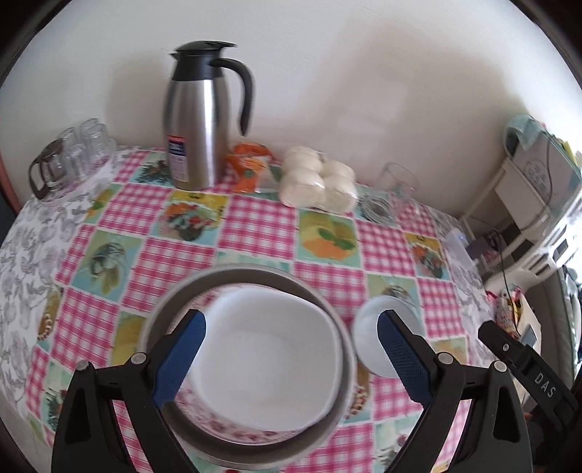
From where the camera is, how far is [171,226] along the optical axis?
1.099 ft

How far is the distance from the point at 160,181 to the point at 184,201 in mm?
90

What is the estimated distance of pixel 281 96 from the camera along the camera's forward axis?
395mm

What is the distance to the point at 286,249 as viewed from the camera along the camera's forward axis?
360mm

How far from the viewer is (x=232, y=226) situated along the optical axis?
363mm

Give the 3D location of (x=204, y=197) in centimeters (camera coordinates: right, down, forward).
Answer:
(-16.0, -10.0, 39.1)

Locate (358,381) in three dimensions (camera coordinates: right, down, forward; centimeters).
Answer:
(9.6, 18.2, 26.1)

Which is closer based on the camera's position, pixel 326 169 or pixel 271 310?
pixel 271 310

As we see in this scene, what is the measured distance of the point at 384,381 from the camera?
10.47 inches

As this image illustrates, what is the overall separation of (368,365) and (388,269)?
0.632 ft

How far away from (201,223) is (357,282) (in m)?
0.277

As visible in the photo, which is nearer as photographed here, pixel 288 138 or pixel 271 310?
pixel 271 310

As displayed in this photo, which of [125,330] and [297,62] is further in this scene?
[297,62]

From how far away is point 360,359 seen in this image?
0.229 meters

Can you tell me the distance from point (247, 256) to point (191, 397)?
218 mm

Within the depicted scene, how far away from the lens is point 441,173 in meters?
0.510

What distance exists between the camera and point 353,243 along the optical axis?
39.7 centimetres

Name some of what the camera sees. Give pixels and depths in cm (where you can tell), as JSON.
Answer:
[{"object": "metal basin", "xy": [164, 320], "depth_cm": 20.3}, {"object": "square bowl", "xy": [269, 360]}, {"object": "floral plate", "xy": [223, 422], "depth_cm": 16.8}]
